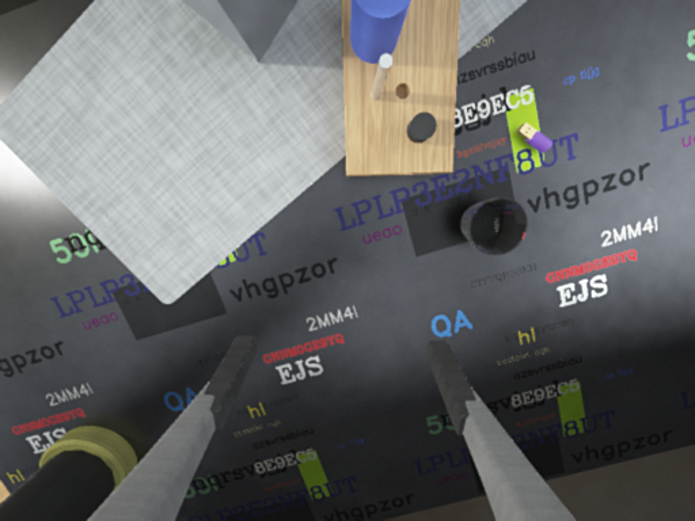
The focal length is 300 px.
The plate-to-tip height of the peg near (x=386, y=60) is 0.061 m.
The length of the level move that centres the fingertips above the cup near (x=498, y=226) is 0.131 m.
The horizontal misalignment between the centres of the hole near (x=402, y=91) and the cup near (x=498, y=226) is 0.131 m.
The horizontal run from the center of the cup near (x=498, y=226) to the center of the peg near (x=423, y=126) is 0.100 m.
